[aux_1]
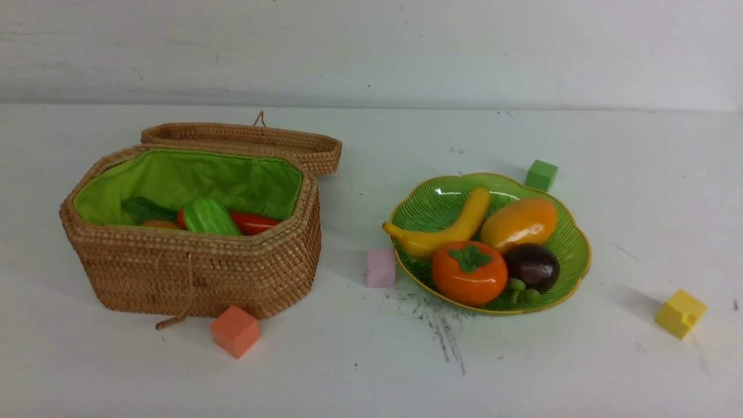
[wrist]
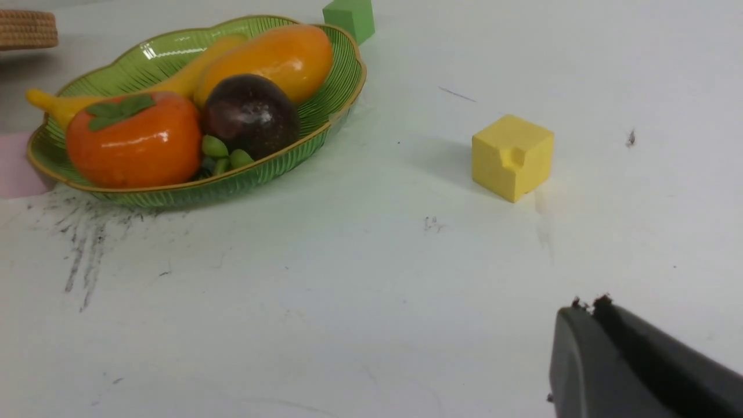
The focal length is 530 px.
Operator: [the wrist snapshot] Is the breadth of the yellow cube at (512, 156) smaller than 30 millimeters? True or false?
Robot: False.
